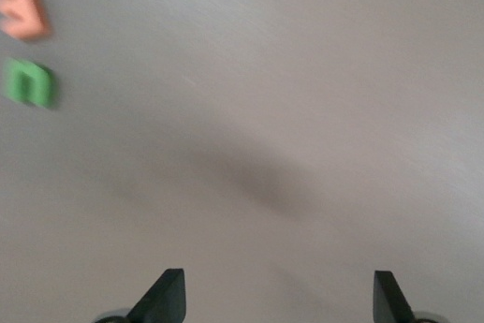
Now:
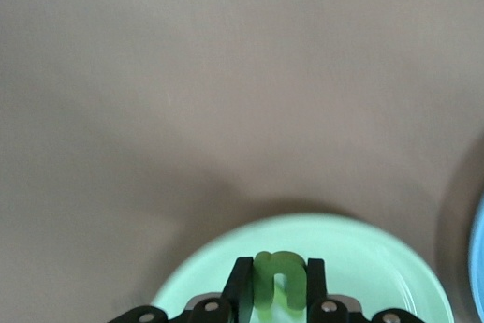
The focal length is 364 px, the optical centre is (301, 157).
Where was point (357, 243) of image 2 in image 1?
out of view
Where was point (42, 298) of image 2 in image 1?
out of view
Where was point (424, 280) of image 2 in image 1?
out of view
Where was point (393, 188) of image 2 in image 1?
out of view
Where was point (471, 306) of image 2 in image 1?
out of view
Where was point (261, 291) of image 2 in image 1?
moved
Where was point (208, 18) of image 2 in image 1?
out of view
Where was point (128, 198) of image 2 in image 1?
out of view
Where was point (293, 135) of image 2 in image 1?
out of view
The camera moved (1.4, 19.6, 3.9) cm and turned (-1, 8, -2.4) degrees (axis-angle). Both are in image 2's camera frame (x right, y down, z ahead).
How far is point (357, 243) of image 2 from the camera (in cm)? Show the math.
In image 1: out of view, so can't triangulate
Estimated depth ~ 22.7 cm
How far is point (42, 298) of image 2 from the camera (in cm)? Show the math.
In image 1: out of view, so can't triangulate
Estimated depth ~ 22.1 cm
